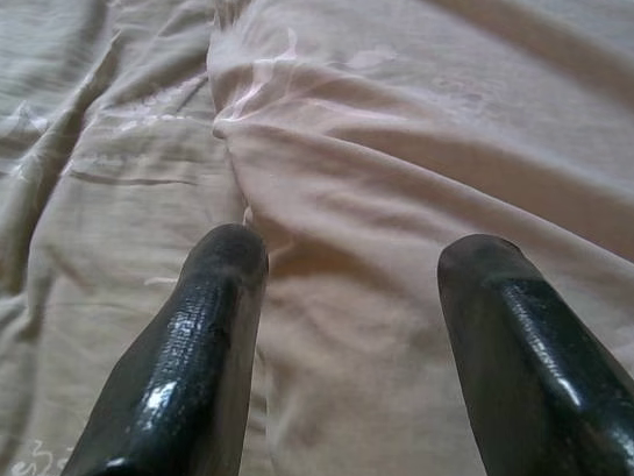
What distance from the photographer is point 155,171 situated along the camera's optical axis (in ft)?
1.14

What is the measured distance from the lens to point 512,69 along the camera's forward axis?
0.839 feet

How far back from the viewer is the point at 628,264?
0.607 feet

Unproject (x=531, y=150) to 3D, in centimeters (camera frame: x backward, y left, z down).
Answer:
(-21.0, -9.7, -4.0)

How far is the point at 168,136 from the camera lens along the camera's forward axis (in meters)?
0.36

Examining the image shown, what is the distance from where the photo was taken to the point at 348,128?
0.748 ft

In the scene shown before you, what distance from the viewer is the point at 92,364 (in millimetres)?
274

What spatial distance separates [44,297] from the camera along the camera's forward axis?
29.5 cm

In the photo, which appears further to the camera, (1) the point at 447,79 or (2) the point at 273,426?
(1) the point at 447,79

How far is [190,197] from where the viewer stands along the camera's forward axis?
337 mm

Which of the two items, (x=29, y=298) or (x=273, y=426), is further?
(x=29, y=298)

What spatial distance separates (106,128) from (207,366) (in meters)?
0.35

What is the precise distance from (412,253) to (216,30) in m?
0.29

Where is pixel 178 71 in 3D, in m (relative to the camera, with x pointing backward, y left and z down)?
(-0.403, 0.120, -0.144)

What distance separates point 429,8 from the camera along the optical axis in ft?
0.95

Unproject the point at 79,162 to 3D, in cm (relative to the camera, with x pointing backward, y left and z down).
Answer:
(-34.7, 17.7, -5.6)

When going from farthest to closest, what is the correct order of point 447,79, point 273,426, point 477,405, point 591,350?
point 447,79 → point 273,426 → point 477,405 → point 591,350

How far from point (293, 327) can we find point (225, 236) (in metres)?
0.11

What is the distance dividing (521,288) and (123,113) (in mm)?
371

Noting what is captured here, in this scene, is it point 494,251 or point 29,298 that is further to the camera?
point 29,298

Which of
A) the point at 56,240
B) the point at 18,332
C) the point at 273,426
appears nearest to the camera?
the point at 273,426

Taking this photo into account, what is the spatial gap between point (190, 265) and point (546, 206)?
16.8 centimetres

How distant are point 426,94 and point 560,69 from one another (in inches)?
3.28
